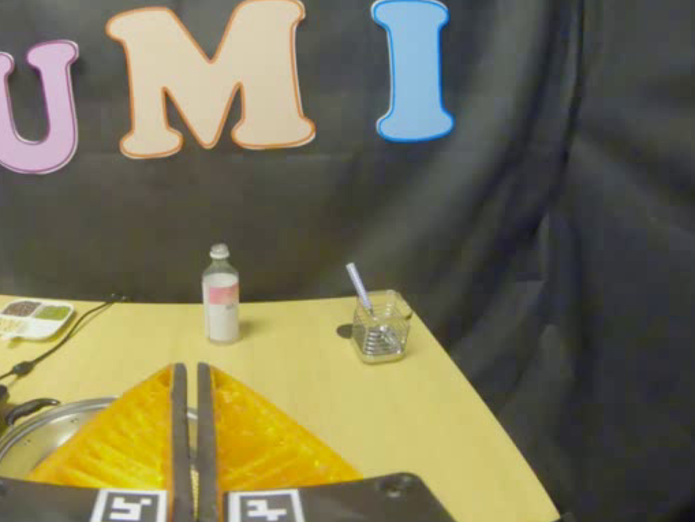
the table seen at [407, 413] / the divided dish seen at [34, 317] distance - 66.7 cm
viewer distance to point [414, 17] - 73.1 cm
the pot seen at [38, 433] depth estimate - 38.6 cm
